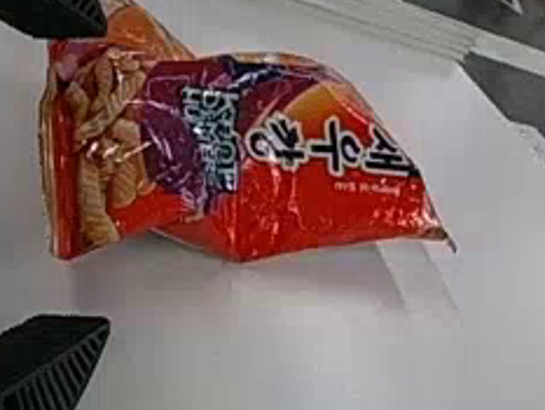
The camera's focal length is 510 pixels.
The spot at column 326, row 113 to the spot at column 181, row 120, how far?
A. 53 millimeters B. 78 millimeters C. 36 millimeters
B. 78 millimeters
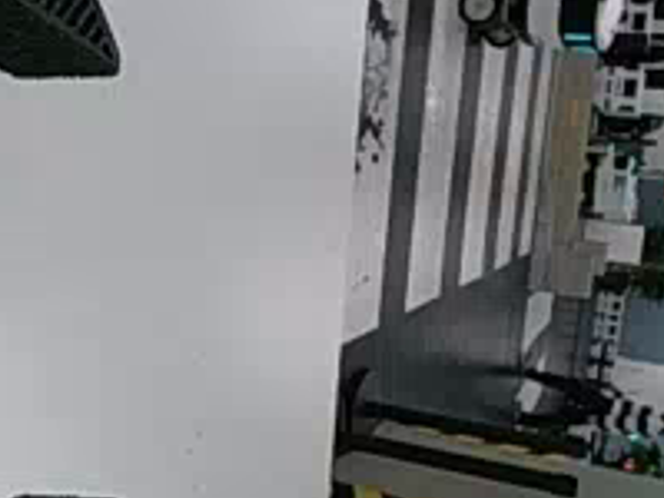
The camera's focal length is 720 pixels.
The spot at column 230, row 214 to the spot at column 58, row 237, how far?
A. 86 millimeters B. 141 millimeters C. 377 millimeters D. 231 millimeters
B. 141 millimeters
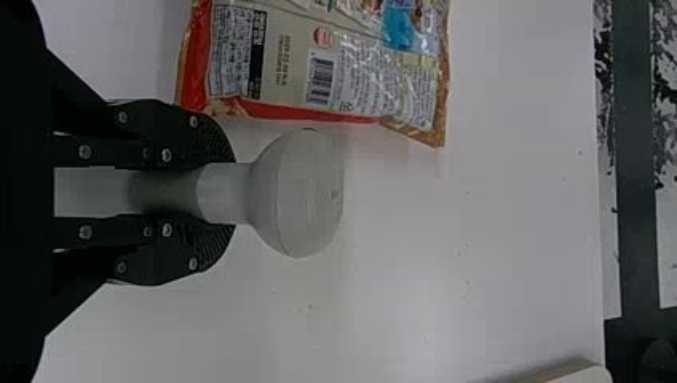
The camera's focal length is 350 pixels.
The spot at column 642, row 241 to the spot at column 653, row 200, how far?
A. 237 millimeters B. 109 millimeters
A. 237 millimeters
